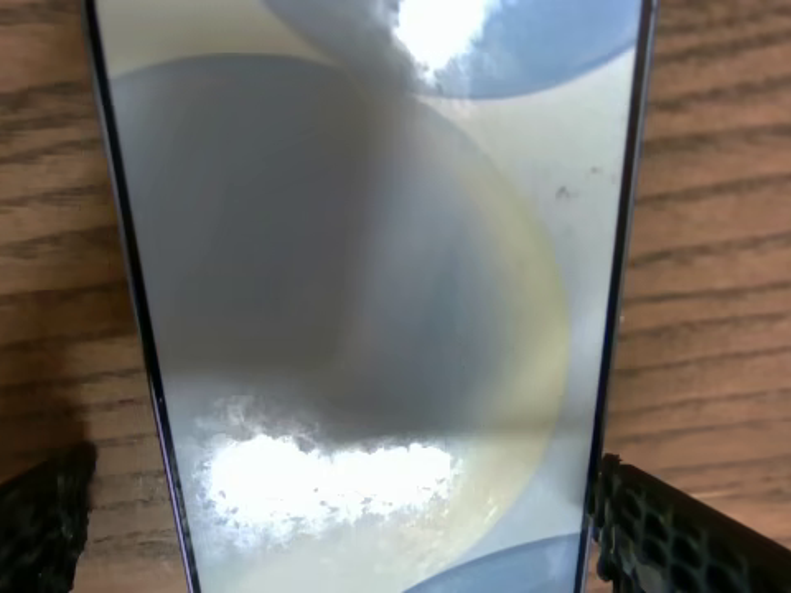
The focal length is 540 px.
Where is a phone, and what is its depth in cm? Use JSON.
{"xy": [371, 149], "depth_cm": 7.2}
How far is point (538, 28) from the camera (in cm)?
6.8
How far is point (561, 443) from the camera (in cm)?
9.1
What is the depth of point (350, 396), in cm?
8.6
